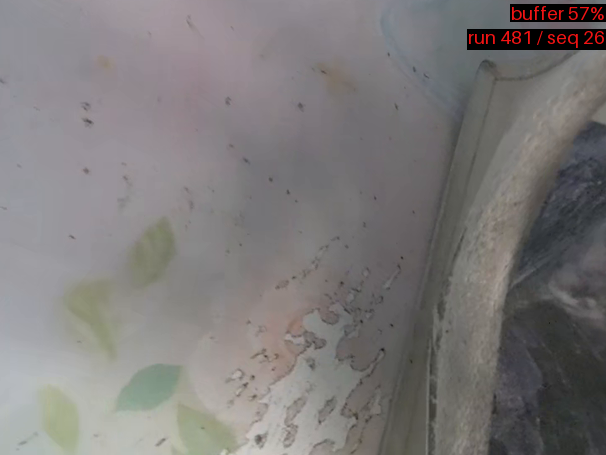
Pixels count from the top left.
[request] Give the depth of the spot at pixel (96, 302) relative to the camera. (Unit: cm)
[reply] 25.3
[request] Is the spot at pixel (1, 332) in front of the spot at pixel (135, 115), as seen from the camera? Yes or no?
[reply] Yes.
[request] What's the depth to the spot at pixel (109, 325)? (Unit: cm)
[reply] 25.2
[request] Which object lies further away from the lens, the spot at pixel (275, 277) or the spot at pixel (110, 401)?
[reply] spot at pixel (275, 277)
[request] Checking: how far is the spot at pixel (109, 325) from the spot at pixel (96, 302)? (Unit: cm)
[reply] 1.0
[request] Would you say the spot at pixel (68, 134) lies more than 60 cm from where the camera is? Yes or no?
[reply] No.
